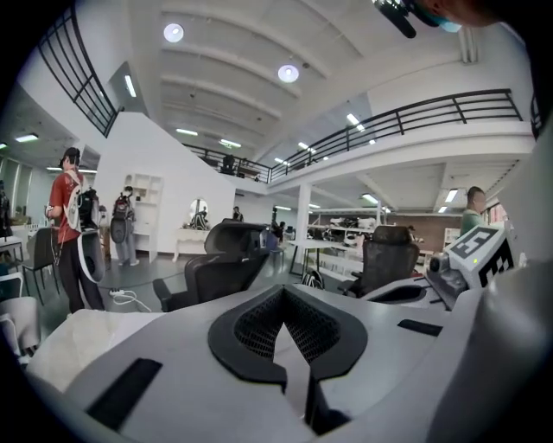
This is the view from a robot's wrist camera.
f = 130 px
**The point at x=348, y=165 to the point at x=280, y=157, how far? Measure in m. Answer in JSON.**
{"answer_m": 6.568}

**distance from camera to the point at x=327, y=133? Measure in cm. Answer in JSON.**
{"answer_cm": 569.1}

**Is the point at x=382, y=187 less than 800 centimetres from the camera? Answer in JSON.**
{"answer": true}

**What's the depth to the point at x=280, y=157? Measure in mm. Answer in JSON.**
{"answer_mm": 8223}

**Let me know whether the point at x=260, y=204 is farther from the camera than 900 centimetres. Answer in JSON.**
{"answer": false}

